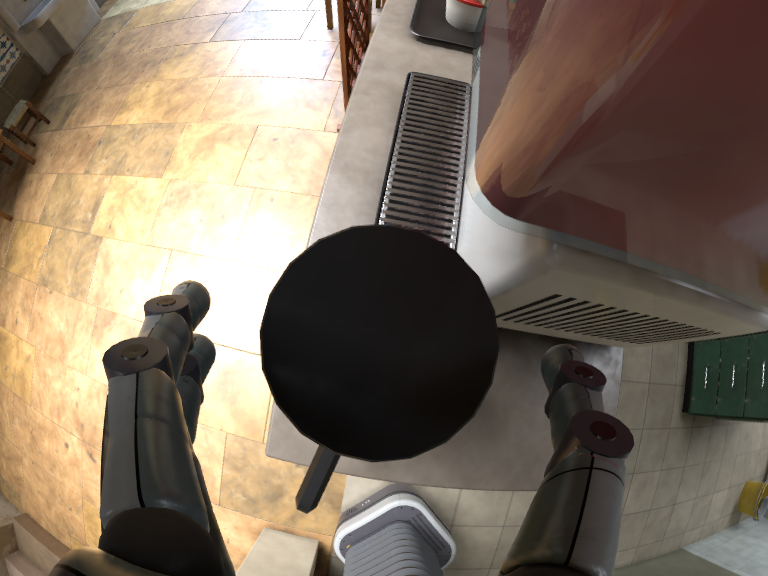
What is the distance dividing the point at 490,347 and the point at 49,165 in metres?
3.522

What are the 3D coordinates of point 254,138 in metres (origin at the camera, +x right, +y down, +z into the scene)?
(-0.797, -0.920, 1.871)

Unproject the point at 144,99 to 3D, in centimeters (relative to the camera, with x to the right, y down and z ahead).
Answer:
(-186.9, -147.1, 193.2)

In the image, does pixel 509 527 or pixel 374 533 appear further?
pixel 509 527

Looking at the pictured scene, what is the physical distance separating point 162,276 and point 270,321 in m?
1.964

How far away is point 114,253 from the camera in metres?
1.684

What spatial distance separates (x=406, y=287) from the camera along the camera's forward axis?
0.139m

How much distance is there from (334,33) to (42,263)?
282.2 cm

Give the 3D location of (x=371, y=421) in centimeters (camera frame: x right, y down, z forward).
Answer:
(-0.5, 5.2, 12.7)

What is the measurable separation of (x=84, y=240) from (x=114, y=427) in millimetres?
2603

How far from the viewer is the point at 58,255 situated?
5.440 feet

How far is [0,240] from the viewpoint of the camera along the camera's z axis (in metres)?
1.645

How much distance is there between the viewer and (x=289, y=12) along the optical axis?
2154 mm

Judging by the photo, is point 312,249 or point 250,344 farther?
point 250,344

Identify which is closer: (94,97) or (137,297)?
(137,297)

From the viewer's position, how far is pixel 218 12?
216.2 centimetres

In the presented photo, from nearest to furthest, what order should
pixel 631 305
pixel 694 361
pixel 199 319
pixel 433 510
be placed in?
pixel 199 319 < pixel 631 305 < pixel 433 510 < pixel 694 361

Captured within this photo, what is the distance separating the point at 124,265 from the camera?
167.3 centimetres

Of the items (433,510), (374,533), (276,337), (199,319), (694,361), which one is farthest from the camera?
(694,361)

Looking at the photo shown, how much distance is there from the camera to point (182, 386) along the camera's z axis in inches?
3.65

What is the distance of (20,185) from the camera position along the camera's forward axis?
69.06 inches

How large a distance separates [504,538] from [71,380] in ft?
9.189

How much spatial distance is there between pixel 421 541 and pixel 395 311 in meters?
1.476
